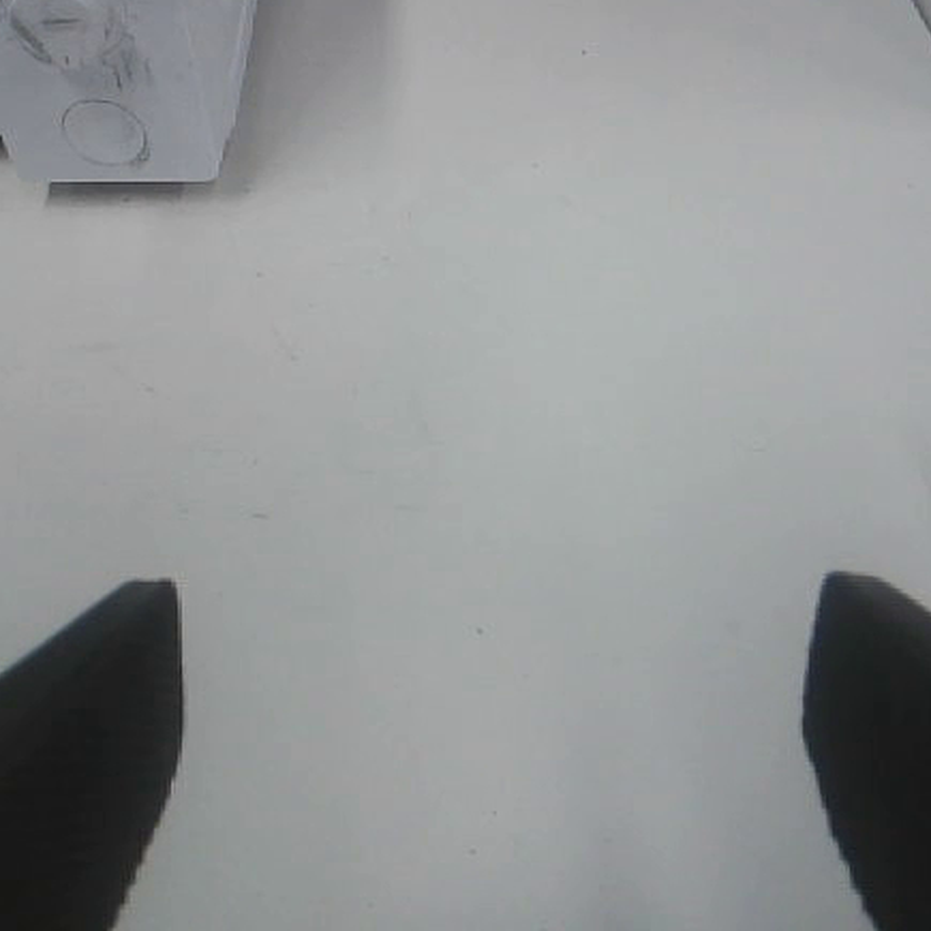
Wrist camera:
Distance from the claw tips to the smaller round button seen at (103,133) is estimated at 43 centimeters.
